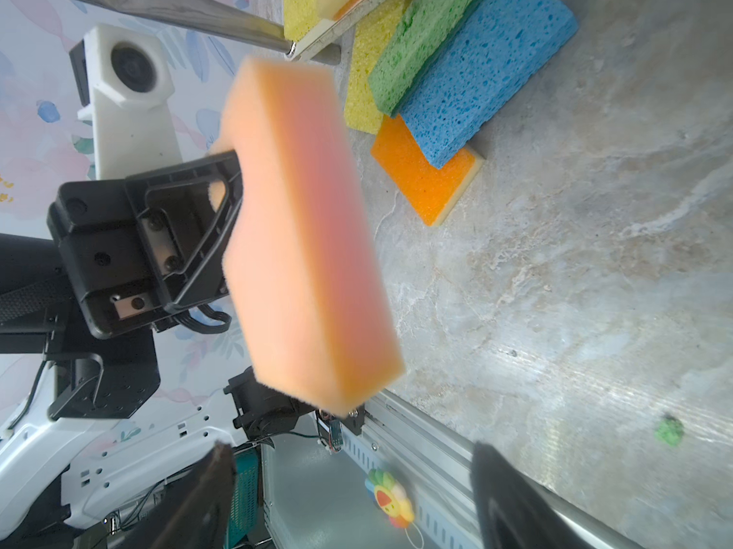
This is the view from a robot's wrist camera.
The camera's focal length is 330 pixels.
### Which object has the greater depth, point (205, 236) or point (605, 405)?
Point (605, 405).

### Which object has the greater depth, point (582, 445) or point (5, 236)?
Point (582, 445).

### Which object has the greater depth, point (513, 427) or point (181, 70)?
Point (181, 70).

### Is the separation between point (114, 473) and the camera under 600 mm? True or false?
True.

